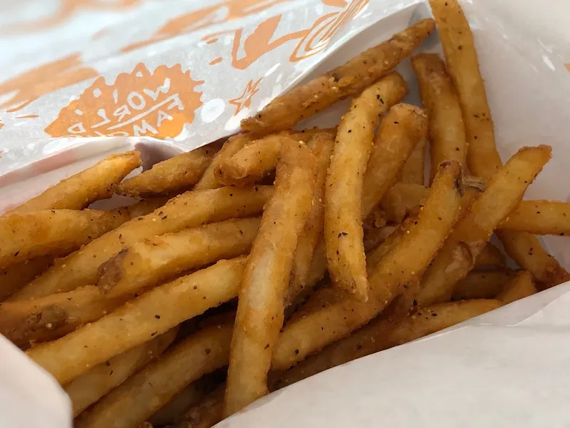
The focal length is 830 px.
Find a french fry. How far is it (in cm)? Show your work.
Pixel: (268, 278)
Endpoints: (232, 413), (301, 145)
Apparent size = sqrt((301 - 232)**2 + (413 - 145)**2) = 277 px
Physical size ~ 7.0 cm
Distance from the camera = focal length * physical size / apparent size = 830 * 7.0 / 277 = 21.0 cm
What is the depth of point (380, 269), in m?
0.227
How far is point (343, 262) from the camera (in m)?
0.214
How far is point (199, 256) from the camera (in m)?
0.219
